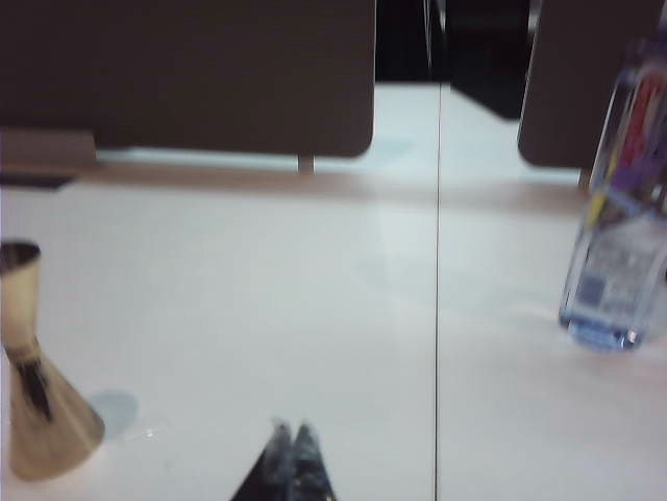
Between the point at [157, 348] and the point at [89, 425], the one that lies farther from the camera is the point at [157, 348].
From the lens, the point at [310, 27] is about 607 millimeters away.
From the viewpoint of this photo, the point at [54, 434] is 267 millimeters away.
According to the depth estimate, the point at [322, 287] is 440 millimeters from the camera.
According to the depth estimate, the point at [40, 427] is 264 millimeters from the camera.
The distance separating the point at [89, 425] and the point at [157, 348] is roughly 86 millimeters.
